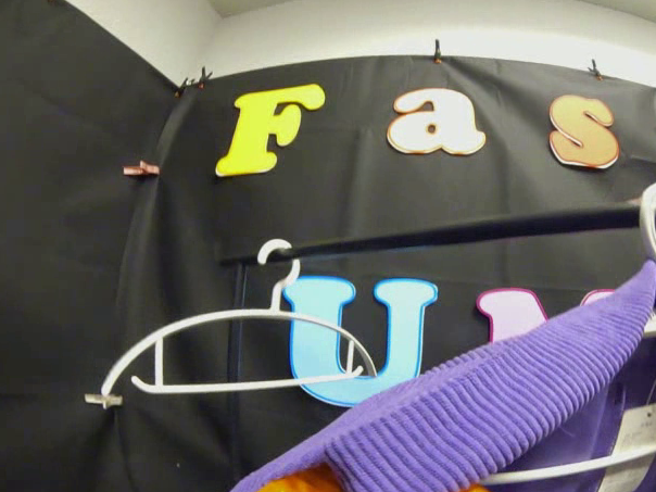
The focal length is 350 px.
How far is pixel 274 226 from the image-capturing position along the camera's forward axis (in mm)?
810

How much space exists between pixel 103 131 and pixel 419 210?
2.988ft

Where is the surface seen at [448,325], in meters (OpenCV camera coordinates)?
(0.233, 0.176, 0.632)

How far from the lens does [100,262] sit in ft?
2.57

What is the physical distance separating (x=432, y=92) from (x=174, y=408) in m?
1.19

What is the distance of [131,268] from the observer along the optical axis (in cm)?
85.6

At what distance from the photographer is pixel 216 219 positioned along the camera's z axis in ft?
2.84

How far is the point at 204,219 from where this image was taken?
0.88 meters

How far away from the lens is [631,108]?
623 millimetres

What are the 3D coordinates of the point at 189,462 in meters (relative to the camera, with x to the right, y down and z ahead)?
(-0.416, 0.668, 0.739)

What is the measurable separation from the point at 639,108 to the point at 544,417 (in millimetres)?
1099

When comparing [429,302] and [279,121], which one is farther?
[279,121]

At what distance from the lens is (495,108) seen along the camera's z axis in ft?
2.46

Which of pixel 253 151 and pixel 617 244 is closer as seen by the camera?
pixel 617 244

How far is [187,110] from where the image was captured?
107.3cm

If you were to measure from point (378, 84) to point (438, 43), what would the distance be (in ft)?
0.95

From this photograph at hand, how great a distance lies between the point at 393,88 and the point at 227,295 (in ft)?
2.46

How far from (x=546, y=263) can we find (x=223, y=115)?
1.01 m

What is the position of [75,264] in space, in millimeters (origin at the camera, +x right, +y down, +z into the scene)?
(-639, 37, 701)

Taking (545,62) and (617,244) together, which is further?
(545,62)

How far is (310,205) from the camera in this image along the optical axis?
798mm
